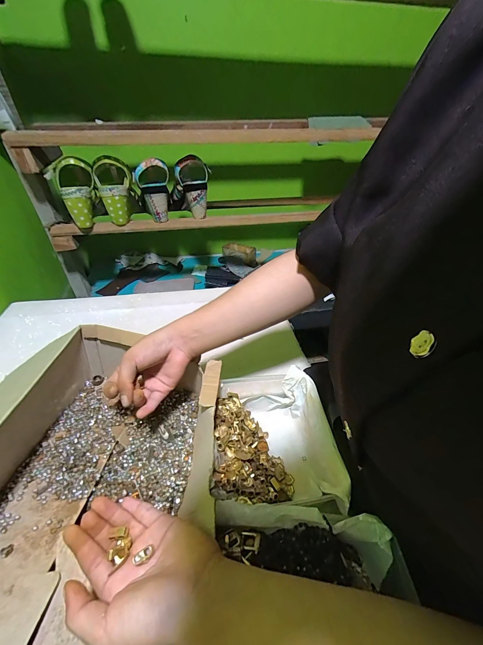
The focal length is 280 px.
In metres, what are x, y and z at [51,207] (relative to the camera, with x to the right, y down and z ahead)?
(-0.474, -0.286, 0.688)

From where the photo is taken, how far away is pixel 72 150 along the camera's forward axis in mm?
565

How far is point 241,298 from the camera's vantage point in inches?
13.39

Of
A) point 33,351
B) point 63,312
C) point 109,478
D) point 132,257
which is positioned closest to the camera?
point 109,478

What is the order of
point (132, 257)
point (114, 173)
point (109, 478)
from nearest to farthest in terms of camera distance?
point (109, 478)
point (114, 173)
point (132, 257)

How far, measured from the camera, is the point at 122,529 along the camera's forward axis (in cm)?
23.9

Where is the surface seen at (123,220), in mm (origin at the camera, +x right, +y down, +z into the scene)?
(-286, -247, 667)

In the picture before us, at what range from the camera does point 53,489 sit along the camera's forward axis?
312 millimetres

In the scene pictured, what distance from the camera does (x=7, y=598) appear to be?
237 mm

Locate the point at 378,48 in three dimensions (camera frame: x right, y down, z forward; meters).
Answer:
(0.402, -0.806, 0.808)

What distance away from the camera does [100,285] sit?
898mm

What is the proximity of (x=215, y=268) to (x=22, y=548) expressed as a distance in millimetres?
827

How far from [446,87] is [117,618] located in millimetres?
389

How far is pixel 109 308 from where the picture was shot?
591mm

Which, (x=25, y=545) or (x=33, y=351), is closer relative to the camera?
(x=25, y=545)

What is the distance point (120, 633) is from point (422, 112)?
14.89 inches

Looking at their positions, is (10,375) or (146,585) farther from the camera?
(10,375)

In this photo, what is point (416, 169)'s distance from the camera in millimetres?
187

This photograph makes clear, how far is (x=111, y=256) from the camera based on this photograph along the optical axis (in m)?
1.006

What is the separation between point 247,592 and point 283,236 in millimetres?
1099

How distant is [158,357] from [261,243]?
2.992 feet

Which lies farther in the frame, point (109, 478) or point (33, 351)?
point (33, 351)
